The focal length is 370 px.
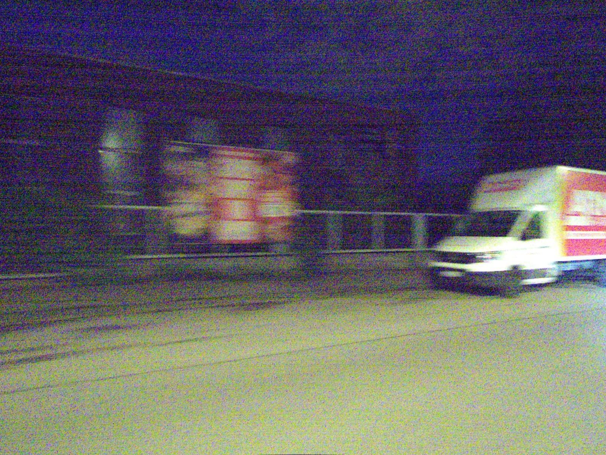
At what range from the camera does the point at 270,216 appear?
1082cm

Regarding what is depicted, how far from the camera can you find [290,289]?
8.48 meters

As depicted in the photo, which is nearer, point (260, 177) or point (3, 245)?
point (3, 245)

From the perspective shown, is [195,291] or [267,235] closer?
[195,291]

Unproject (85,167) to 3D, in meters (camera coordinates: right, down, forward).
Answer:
(-8.38, -2.23, 14.37)

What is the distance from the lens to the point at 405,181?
21024mm

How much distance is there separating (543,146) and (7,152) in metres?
22.3

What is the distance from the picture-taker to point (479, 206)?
33.9 feet

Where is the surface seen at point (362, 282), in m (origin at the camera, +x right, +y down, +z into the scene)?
(1.52, 1.36, 9.56)

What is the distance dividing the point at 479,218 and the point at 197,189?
821cm

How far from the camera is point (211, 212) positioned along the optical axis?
10.1 m

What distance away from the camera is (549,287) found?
1012 centimetres

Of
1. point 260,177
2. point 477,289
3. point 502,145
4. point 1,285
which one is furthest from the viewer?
point 502,145

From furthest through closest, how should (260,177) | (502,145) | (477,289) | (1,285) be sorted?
(502,145) > (260,177) > (477,289) > (1,285)

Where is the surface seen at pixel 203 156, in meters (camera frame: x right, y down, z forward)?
(-2.66, -1.82, 9.96)

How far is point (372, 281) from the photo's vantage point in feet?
32.4

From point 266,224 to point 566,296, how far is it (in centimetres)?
770

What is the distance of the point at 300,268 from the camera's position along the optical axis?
33.4 feet

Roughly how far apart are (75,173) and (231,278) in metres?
8.99

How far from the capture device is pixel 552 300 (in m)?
8.23

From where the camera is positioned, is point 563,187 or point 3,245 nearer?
point 3,245

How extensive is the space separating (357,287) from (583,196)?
268 inches

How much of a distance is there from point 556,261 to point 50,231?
13.0 metres
